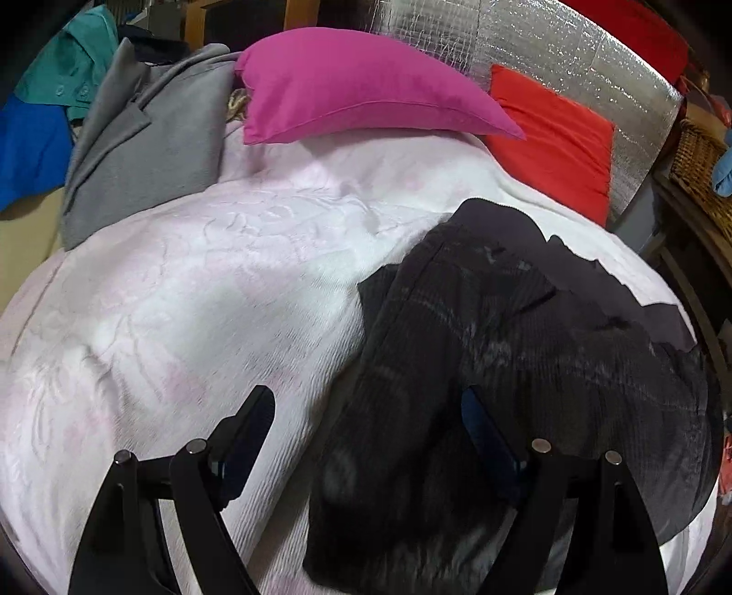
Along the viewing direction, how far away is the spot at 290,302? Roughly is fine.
Its depth is about 8 in.
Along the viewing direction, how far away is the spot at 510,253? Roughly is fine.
Its depth is about 7 in.
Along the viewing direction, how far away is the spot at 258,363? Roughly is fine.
Its depth is about 7 in.
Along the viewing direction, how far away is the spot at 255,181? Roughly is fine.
Its depth is about 13 in.
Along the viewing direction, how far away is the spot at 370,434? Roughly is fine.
Its depth is about 4 in.
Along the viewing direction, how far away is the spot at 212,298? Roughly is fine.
Its depth is about 8 in.
